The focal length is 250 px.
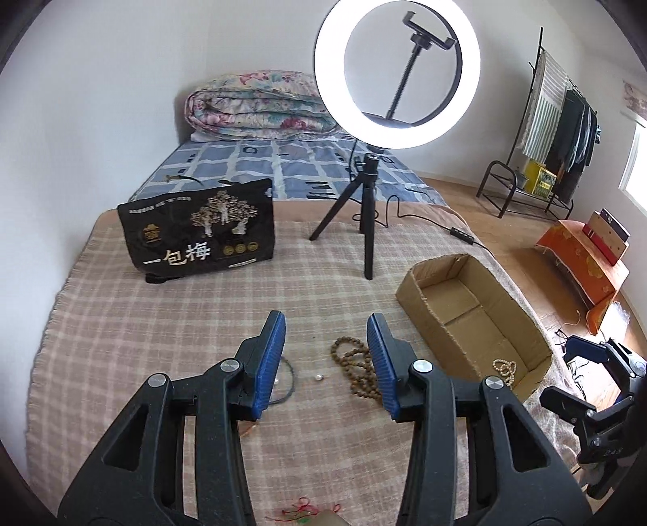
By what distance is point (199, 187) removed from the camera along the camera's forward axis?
615 mm

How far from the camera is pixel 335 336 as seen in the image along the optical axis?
1.067ft

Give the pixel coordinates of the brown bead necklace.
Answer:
(356,366)

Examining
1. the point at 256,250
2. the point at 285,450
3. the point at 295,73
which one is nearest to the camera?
the point at 285,450

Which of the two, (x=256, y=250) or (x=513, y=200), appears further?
(x=513, y=200)

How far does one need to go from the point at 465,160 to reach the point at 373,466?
7.303 feet

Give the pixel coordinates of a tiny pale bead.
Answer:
(318,377)

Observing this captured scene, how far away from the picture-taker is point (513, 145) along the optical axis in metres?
1.34

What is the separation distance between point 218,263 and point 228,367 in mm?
326

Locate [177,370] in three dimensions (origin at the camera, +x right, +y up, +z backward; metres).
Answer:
(-0.181, -0.141, -0.245)

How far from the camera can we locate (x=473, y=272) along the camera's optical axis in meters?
0.40

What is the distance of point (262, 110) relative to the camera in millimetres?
926

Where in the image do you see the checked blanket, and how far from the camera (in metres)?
[162,324], 0.287 metres

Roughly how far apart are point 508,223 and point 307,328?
6.238ft

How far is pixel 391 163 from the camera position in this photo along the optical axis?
100.1 cm

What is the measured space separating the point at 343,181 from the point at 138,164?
666 millimetres

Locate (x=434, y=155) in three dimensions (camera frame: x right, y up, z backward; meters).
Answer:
(0.881, 0.796, -1.737)

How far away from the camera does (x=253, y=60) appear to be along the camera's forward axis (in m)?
1.07

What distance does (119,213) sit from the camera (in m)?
0.26

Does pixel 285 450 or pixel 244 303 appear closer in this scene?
pixel 285 450
